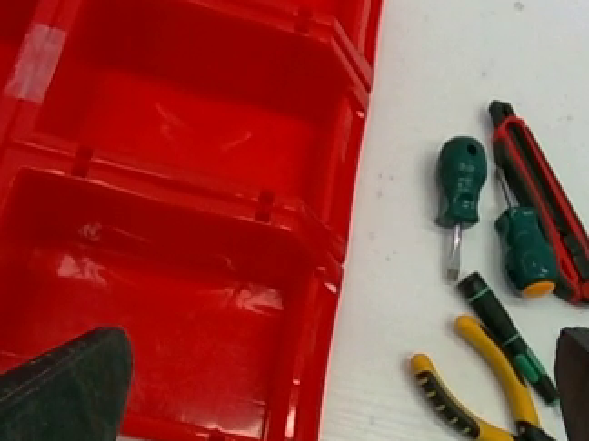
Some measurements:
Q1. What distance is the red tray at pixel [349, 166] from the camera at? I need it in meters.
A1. Estimated at 0.424 meters.

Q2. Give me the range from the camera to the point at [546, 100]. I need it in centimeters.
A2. 52.9 centimeters.

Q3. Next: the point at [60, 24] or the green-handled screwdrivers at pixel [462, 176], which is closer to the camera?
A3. That's the point at [60, 24].

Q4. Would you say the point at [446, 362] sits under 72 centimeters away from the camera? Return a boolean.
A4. true

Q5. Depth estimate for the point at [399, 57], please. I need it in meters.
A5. Maybe 0.514 meters.

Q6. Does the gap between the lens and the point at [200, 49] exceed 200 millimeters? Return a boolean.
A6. true

